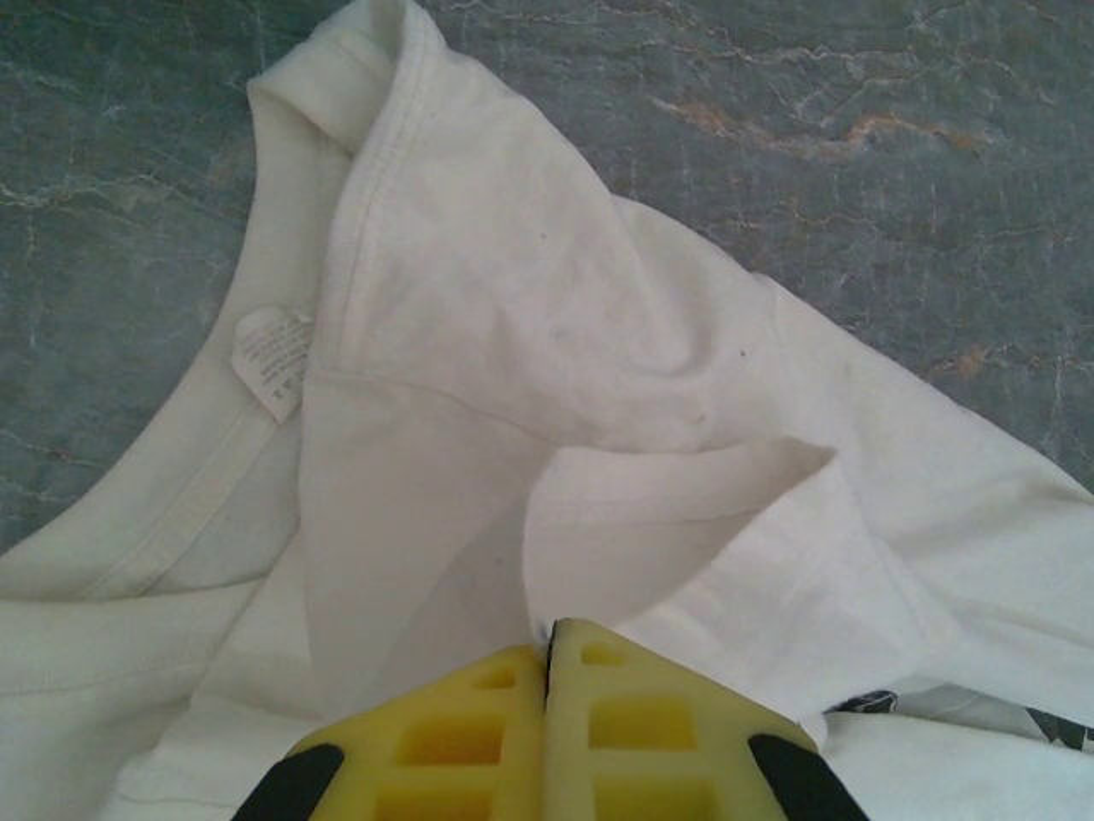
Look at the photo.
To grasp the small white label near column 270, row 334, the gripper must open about 2 centimeters.
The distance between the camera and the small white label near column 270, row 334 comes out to 19 centimeters.
